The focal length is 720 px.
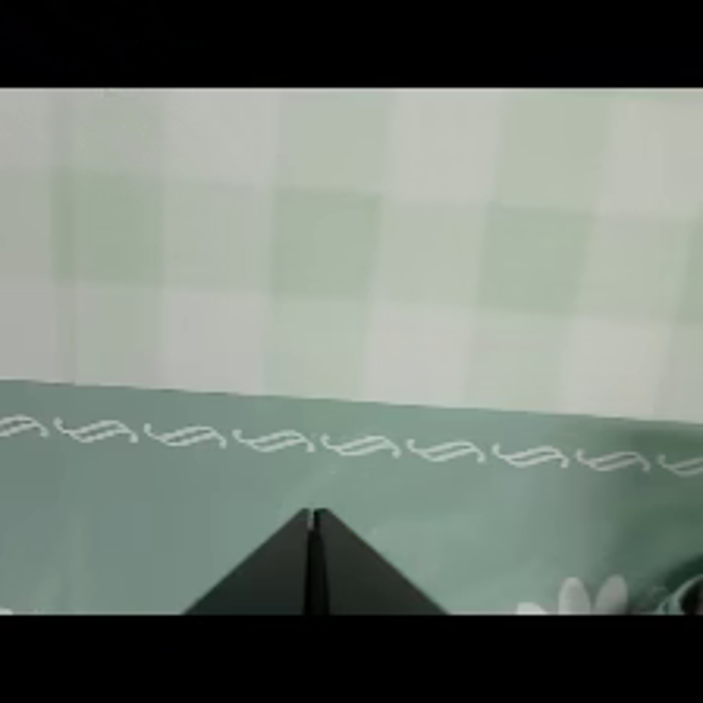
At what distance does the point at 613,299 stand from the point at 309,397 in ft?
0.44

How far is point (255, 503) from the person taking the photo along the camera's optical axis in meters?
0.32

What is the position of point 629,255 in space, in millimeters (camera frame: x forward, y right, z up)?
(295, 133, 55)

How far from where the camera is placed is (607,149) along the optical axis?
0.28 metres

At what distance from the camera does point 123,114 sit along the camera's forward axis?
0.27 meters

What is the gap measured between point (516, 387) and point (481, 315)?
3.6 cm

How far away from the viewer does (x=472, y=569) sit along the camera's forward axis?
0.34 m

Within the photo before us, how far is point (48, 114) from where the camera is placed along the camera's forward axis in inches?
10.43

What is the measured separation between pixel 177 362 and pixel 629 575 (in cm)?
23.3

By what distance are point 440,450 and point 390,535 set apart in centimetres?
4.6

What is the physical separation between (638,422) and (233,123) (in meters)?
0.21

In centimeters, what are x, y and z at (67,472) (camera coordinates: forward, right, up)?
(31.0, -10.2, -3.5)

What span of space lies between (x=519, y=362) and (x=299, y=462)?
0.340 ft

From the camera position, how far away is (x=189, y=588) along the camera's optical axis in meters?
0.33

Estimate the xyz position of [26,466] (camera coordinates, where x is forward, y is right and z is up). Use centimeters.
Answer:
(30.8, -11.9, -3.2)

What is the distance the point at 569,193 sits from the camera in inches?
11.24

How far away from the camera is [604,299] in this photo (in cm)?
30.1

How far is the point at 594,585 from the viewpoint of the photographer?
13.49 inches
